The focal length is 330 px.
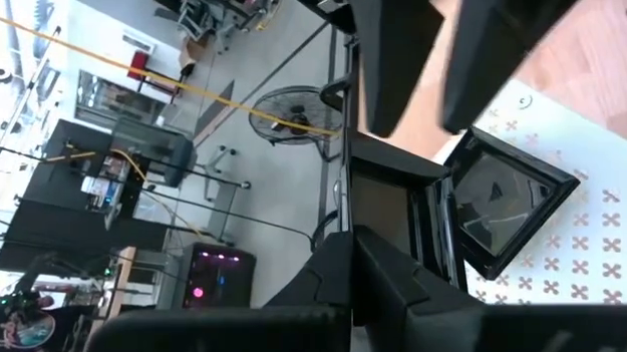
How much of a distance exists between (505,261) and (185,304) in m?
2.395

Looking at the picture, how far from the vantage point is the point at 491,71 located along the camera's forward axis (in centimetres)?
9.8

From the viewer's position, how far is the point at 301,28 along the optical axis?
117.59 inches

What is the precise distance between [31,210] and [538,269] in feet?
10.844

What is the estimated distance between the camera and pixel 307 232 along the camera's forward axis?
2.079m

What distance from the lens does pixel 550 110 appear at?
0.173m

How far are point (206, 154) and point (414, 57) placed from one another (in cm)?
451.9

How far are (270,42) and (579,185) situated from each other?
3.706 meters

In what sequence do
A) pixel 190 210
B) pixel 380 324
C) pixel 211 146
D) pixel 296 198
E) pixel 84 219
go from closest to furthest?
pixel 380 324
pixel 296 198
pixel 84 219
pixel 190 210
pixel 211 146

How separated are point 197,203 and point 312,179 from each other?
6.351 feet

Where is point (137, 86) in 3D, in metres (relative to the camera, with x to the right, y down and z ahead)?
(-2.564, -1.303, 4.758)

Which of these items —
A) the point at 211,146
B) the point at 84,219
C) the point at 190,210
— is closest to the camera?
the point at 84,219

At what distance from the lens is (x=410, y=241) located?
126mm

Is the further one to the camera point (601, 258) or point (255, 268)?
point (255, 268)

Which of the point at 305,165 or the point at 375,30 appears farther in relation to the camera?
the point at 305,165

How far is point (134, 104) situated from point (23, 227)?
8.641 ft

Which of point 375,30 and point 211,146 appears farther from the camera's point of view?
point 211,146

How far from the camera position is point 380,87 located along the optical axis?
0.119m

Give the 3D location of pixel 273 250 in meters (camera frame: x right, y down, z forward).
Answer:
(-0.292, 0.543, 2.369)

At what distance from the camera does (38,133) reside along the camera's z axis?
3.430 metres

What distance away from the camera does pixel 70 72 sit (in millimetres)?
4226

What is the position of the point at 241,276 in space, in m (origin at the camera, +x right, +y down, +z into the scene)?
(-0.547, 0.761, 2.454)

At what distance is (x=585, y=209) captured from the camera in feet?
0.481
